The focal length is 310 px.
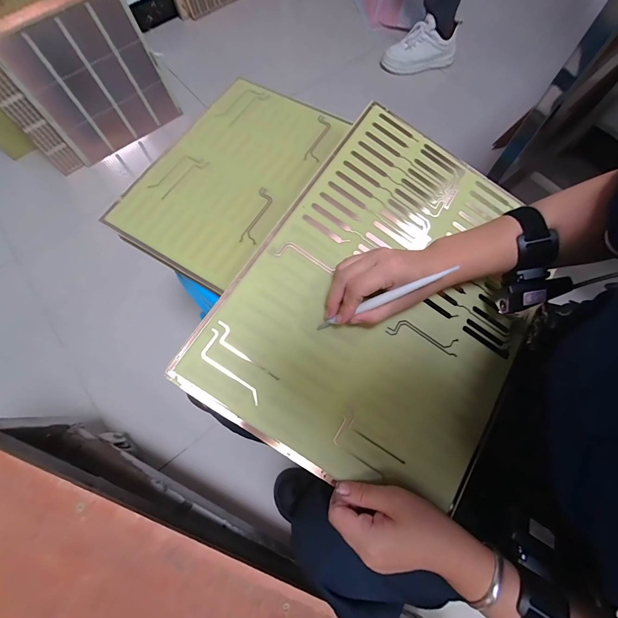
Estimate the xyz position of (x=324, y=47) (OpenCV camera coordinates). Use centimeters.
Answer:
(7.0, -114.0, 135.8)

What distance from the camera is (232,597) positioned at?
1.396 feet

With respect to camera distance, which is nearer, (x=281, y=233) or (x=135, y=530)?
(x=281, y=233)

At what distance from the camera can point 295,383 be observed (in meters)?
0.326

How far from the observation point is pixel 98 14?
843 mm

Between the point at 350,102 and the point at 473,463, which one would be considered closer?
the point at 473,463

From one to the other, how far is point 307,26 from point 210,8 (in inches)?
15.90

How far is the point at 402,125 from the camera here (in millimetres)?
418

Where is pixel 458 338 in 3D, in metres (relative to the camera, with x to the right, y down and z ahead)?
(0.179, 0.035, 0.372)

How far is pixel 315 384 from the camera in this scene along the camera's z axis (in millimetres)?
330

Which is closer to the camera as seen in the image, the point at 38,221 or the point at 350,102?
the point at 38,221

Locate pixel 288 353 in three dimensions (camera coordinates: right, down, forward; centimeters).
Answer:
(-2.1, 4.7, 33.0)

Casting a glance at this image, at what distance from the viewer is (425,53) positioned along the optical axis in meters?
1.129

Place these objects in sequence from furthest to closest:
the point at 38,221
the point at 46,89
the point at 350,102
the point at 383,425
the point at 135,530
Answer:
the point at 350,102 > the point at 38,221 > the point at 46,89 > the point at 135,530 > the point at 383,425

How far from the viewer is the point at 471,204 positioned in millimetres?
605

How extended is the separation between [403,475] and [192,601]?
1.146 feet

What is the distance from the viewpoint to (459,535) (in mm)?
284

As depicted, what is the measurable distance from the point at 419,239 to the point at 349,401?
0.703 feet

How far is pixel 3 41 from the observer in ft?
2.561

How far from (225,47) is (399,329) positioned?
154.7cm

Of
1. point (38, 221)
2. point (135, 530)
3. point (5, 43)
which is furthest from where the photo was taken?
point (38, 221)

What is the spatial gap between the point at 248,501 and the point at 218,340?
592 millimetres

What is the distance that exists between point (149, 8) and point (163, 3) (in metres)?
0.059
